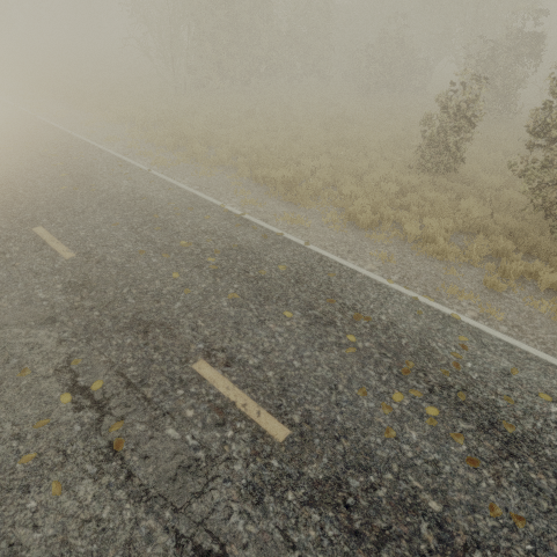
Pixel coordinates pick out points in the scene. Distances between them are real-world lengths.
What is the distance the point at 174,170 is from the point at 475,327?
9139 millimetres

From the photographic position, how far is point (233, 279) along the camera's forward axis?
6.39 m

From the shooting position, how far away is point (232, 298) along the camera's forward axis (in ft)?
19.6

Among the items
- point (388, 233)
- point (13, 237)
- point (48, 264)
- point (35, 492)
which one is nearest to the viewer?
point (35, 492)

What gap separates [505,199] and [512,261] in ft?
9.24

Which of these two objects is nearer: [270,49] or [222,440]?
[222,440]

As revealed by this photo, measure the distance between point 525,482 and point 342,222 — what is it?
20.5 ft

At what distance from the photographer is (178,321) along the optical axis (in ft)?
17.9

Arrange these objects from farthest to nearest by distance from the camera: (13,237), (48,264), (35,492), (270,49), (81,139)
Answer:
(270,49) → (81,139) → (13,237) → (48,264) → (35,492)

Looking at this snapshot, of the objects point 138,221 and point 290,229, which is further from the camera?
point 290,229

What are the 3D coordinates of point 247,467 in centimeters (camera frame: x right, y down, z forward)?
(-31, 189, 381)

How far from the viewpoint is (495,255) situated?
8.01 m

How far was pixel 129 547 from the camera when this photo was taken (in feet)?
10.7

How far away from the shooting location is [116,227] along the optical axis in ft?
24.9

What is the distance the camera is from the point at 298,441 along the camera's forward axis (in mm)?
4046

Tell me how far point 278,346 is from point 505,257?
5.12 meters

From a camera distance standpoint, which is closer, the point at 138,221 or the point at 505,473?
the point at 505,473

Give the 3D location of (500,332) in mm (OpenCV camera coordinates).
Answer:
(3524, 852, 5840)

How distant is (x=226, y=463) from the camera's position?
3827 mm

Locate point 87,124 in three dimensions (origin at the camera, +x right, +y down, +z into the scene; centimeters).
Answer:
(-752, -610, 1452)

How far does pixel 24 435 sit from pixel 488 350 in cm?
594

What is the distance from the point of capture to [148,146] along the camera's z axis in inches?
508

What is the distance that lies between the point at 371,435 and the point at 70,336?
4.08m
